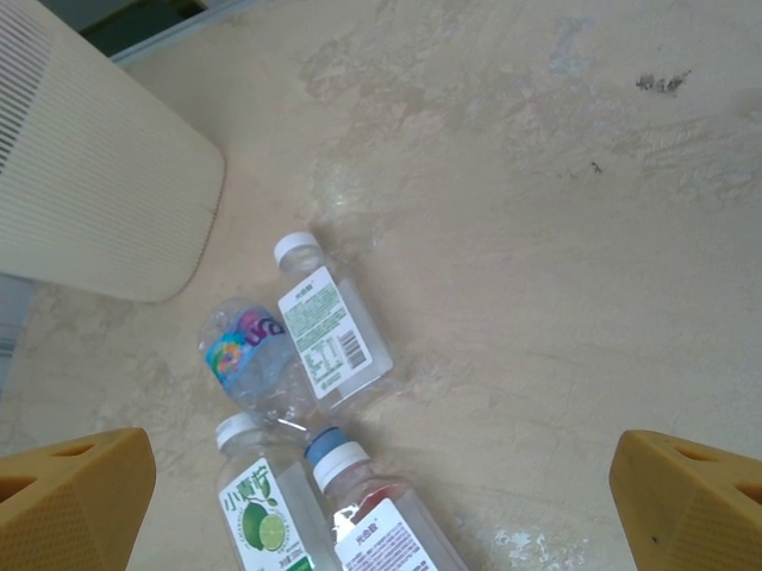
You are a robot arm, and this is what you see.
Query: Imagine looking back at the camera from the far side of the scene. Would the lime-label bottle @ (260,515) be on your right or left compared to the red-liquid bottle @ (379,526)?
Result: Right.
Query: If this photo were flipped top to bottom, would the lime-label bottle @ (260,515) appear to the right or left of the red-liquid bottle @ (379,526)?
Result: Left.
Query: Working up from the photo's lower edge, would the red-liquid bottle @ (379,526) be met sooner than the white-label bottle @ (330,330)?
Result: Yes.
